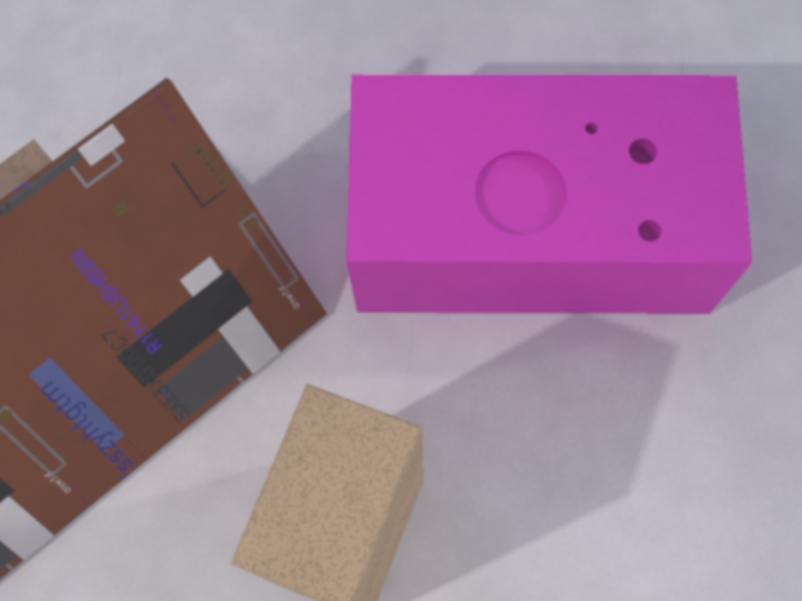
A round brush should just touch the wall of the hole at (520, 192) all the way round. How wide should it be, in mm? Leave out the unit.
30
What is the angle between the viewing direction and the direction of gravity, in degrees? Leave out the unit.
18
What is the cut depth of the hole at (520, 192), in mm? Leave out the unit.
3
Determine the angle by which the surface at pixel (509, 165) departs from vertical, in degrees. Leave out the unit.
89
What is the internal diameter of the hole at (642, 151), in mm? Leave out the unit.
9
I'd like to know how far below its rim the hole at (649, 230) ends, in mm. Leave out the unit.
7
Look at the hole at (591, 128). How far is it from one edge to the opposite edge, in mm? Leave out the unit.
4
